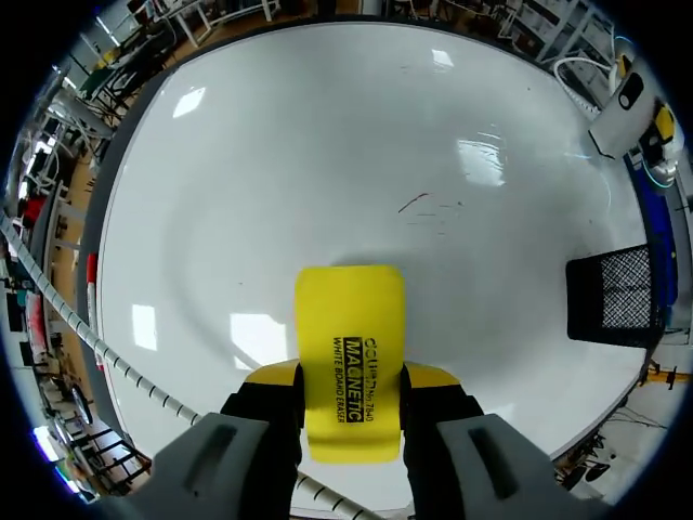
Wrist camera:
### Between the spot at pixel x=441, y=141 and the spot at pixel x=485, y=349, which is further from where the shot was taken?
the spot at pixel x=441, y=141

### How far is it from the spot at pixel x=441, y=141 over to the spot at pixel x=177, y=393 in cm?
30.0 cm

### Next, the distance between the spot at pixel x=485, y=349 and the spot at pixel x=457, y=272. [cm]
5.8 cm

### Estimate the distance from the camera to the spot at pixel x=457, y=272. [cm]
13.7 cm

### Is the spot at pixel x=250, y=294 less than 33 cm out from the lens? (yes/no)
yes

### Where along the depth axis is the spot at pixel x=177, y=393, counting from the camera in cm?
12.6 cm

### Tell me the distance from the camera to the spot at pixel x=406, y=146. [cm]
15.0 cm

